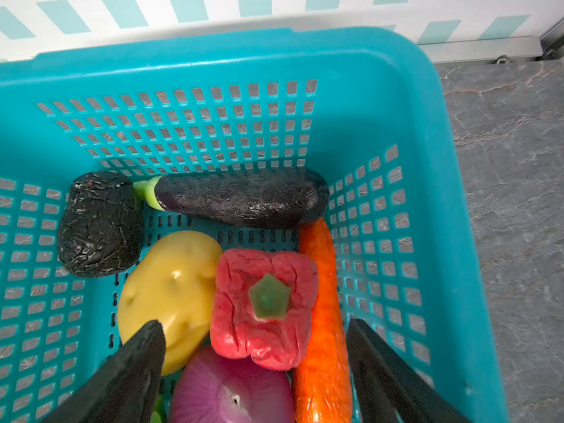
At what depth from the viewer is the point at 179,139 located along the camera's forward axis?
15.7 centimetres

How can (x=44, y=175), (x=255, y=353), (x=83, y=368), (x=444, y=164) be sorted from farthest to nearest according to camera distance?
(x=83, y=368) → (x=44, y=175) → (x=255, y=353) → (x=444, y=164)

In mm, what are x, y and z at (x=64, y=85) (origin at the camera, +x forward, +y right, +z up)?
(112, -118, 63)

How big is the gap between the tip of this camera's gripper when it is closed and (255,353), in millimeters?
36

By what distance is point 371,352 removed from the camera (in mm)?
86

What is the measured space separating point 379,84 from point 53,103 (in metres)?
0.18

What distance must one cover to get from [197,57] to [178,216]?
12.9 cm

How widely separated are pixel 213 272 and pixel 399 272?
0.350 feet

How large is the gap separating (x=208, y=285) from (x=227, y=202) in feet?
0.18

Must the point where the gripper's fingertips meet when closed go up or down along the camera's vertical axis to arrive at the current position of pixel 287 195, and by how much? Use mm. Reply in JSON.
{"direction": "up", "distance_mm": 57}

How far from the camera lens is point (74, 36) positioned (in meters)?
0.21

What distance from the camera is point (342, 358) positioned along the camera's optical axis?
0.531 ft

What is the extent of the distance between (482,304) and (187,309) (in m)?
0.14

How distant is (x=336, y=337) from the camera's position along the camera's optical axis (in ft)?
0.54

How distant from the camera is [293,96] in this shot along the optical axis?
0.14 m

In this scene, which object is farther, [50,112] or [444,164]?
[50,112]

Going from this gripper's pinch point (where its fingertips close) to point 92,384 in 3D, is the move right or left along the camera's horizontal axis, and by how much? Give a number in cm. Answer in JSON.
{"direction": "left", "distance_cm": 4.2}

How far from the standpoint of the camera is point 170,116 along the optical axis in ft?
0.46

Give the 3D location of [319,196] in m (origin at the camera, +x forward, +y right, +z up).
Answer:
(0.160, 0.023, 0.010)

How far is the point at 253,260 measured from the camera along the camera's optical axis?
0.440ft

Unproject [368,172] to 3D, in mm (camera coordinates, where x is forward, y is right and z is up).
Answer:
(143, 49, 21)

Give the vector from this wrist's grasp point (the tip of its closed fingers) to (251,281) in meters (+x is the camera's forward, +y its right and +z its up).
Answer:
(0.037, -0.005, 0.011)

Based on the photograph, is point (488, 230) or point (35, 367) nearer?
point (35, 367)

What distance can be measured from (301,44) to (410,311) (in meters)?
0.13

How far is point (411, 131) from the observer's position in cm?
11.0

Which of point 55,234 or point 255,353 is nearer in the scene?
point 255,353

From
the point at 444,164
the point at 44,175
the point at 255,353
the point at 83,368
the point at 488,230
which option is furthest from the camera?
the point at 488,230
